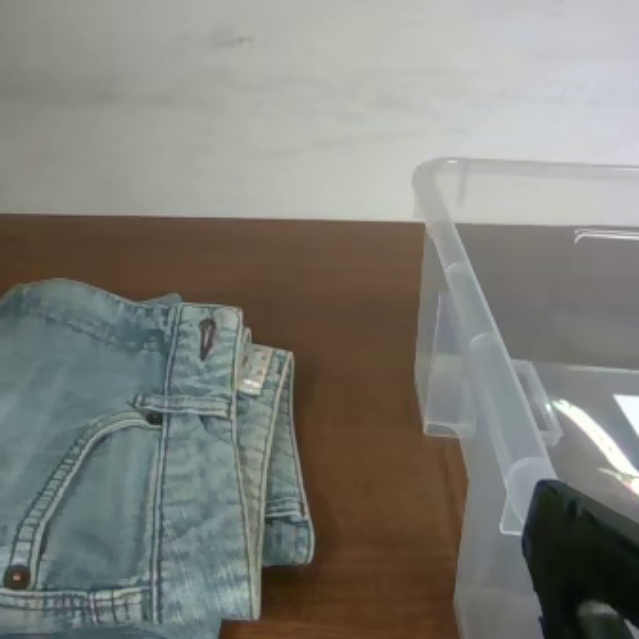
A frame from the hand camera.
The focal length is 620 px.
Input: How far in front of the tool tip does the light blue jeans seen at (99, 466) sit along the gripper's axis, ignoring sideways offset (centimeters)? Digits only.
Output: 15.6
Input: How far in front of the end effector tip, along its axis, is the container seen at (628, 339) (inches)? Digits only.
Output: 10.4
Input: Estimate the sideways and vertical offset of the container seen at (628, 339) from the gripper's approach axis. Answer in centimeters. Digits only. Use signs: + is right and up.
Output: [25.0, -11.9]
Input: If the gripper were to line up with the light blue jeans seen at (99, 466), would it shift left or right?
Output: left
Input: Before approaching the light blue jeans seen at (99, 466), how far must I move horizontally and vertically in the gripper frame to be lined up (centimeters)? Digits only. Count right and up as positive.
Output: [-6.3, -12.6]
